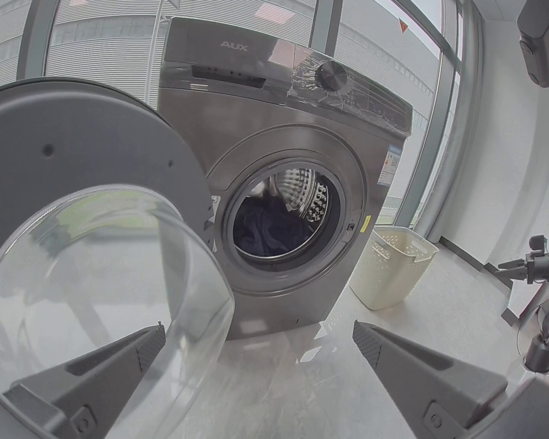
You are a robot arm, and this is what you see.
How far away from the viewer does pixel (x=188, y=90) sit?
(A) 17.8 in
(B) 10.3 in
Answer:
B
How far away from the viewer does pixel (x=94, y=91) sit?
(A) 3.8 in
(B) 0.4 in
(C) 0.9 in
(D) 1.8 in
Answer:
A
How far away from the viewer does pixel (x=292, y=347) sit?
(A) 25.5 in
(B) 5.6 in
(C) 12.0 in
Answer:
A
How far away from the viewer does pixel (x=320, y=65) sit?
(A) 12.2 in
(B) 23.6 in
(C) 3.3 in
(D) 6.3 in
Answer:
A
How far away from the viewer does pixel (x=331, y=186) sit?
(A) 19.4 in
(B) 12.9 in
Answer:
A
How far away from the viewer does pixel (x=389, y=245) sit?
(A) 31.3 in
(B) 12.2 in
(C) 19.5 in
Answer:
A
